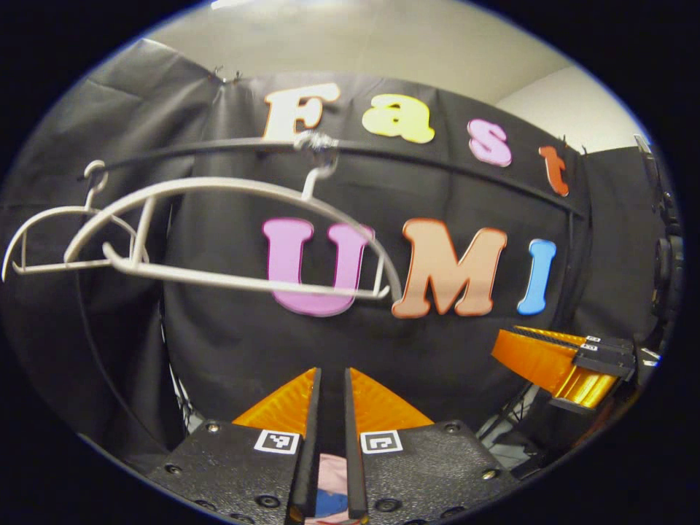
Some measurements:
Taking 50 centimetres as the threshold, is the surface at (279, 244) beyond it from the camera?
yep
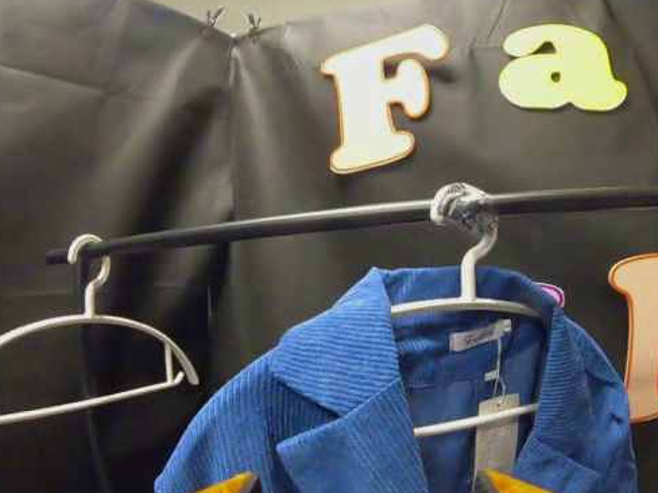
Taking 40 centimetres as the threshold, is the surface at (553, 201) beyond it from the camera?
nope
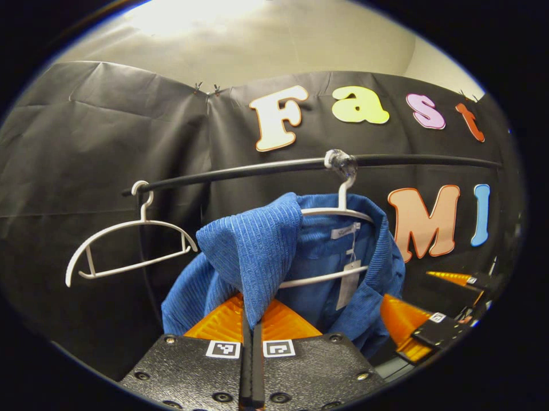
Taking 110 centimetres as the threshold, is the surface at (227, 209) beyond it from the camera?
nope
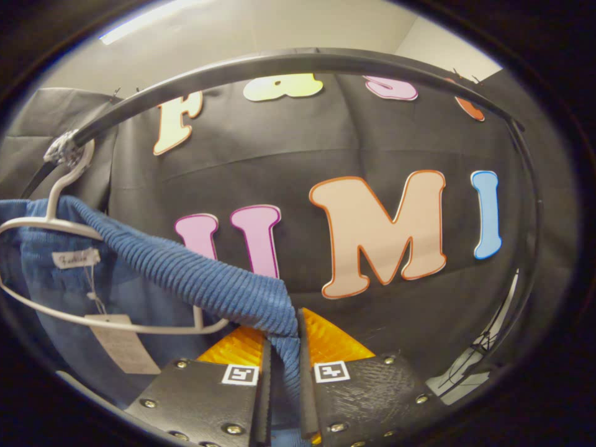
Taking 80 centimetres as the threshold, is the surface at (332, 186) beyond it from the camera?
nope
